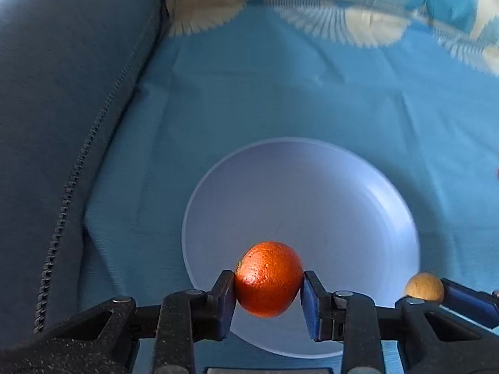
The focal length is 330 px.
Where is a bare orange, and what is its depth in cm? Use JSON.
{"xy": [268, 273], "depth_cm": 13.2}
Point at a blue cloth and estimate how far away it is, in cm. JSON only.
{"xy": [48, 64], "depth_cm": 21.0}
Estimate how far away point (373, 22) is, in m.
0.49
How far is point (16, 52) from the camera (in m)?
0.18
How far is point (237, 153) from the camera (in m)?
0.29
